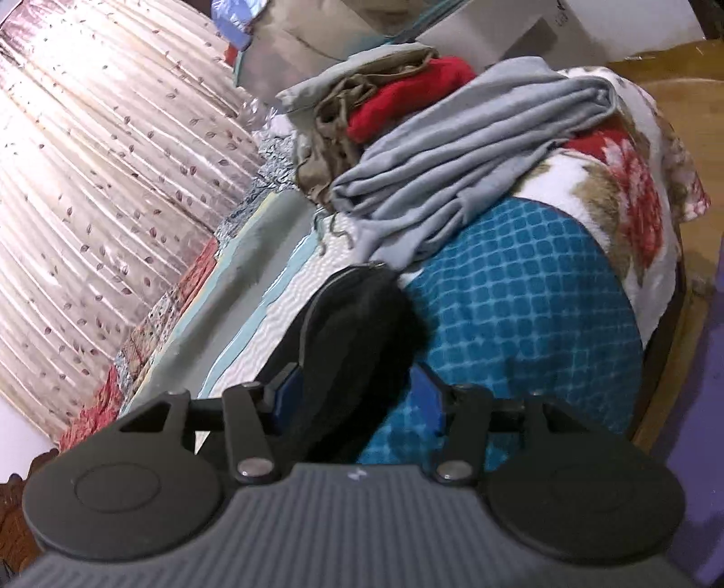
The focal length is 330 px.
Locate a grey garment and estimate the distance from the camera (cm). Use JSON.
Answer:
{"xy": [453, 168], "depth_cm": 22.5}

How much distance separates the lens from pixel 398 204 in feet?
0.817

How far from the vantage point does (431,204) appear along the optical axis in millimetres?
236

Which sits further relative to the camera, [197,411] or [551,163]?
[551,163]

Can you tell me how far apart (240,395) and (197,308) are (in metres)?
0.734

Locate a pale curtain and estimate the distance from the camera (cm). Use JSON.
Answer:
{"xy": [104, 158], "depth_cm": 109.0}

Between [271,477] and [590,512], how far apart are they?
0.057 meters

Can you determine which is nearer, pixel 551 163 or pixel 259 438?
pixel 259 438

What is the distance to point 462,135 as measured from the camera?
9.15 inches

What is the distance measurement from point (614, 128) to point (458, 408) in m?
0.263

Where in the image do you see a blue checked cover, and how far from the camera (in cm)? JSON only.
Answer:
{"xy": [521, 326], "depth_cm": 16.6}

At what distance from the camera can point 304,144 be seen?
0.430 m

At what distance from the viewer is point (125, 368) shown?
103.0cm

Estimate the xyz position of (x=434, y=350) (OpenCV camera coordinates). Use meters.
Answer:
(0.045, 0.033, 0.186)

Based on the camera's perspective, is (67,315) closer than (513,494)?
No

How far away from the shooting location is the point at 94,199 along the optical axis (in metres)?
1.108

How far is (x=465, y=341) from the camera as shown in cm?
17.9

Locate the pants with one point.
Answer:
(358, 326)

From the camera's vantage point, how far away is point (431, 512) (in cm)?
4.5

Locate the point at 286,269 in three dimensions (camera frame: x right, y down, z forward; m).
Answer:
(-0.121, -0.039, 0.588)

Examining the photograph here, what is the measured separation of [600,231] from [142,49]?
1.778m
